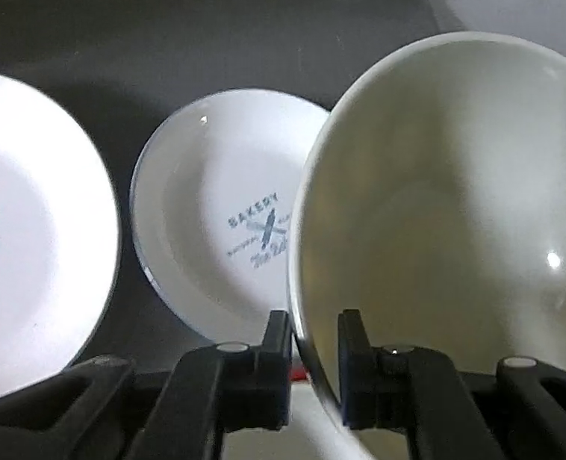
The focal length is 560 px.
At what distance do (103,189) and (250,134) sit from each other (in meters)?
0.115

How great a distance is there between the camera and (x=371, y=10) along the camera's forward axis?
48.8cm

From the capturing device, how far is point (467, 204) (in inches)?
7.86

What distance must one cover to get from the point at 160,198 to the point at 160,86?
0.322 ft

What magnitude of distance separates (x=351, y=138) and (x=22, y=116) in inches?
9.21

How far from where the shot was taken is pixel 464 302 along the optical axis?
201 mm

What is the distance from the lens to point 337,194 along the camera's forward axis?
0.548ft

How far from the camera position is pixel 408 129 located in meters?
0.178

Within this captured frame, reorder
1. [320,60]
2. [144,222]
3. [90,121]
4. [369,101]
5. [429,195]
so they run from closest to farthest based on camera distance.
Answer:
[369,101] < [429,195] < [144,222] < [90,121] < [320,60]

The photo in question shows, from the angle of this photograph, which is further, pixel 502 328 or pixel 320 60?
pixel 320 60

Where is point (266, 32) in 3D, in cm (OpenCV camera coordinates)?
(-1.5, -16.0, 43.3)

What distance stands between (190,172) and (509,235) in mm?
214

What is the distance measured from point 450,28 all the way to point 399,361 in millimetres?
601

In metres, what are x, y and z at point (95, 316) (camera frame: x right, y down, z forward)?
(-0.098, 0.046, 0.277)

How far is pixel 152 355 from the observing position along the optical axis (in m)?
0.315

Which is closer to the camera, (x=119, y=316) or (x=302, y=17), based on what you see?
(x=119, y=316)

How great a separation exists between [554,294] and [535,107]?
73 millimetres

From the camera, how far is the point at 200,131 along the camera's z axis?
354 mm

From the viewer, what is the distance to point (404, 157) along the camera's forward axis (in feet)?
0.609

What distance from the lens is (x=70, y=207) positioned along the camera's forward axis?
1.017 feet

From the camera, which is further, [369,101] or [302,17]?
[302,17]

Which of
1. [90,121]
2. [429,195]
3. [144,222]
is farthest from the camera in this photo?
[90,121]

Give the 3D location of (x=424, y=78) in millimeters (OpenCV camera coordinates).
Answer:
(45, -48, 167)
